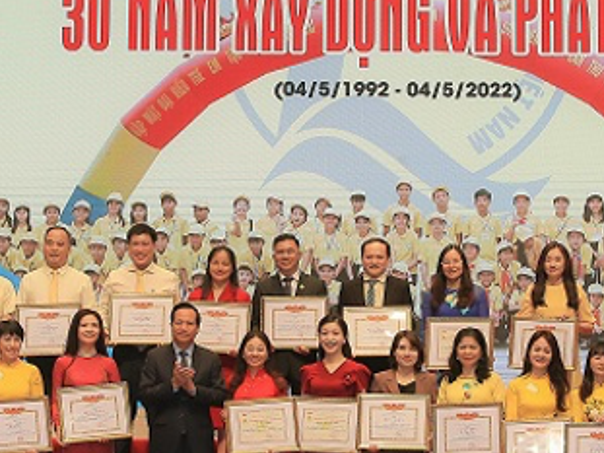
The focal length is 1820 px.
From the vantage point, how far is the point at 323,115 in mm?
11022

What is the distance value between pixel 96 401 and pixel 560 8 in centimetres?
406

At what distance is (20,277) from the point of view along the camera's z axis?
35.6 feet

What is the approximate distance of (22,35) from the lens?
36.3ft

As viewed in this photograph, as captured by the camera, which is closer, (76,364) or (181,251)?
(76,364)

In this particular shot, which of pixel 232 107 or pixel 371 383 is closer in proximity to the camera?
pixel 371 383

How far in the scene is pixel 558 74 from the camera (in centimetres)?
1109

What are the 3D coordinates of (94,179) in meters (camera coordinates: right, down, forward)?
(-1.26, -0.28, 11.00)

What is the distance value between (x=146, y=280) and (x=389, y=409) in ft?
6.02

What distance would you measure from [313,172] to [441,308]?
1521mm

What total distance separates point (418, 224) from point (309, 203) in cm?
66

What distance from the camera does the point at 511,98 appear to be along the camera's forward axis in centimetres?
1106

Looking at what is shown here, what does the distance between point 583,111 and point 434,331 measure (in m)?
2.29

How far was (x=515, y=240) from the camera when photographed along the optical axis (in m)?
10.9

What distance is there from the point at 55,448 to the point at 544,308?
2.65 m

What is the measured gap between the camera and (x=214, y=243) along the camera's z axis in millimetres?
10909

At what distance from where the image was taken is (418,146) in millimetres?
11017

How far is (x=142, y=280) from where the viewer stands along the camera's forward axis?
998cm

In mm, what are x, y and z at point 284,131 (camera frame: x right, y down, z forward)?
(-106, -578, 11024)

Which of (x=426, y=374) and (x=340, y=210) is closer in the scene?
(x=426, y=374)

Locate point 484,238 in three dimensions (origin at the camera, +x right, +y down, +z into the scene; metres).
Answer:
(1.09, 0.07, 10.93)
